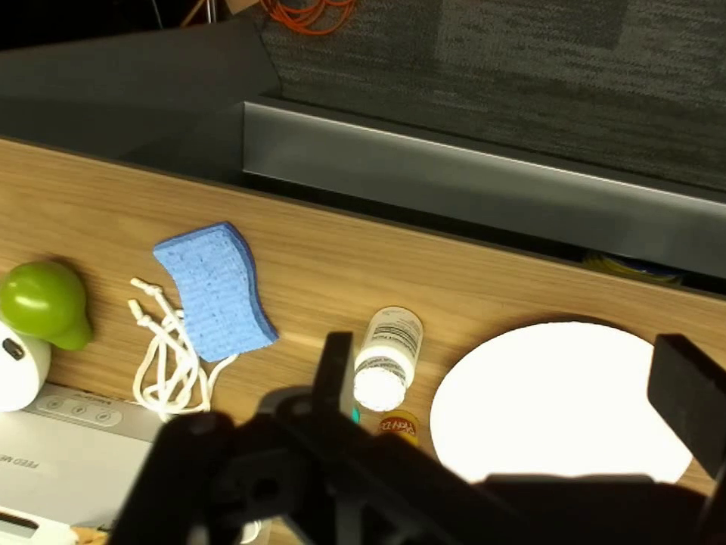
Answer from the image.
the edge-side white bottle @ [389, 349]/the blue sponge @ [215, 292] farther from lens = the blue sponge
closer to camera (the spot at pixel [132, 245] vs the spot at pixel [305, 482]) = the spot at pixel [305, 482]
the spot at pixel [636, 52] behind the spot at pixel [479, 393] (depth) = 31.1 inches
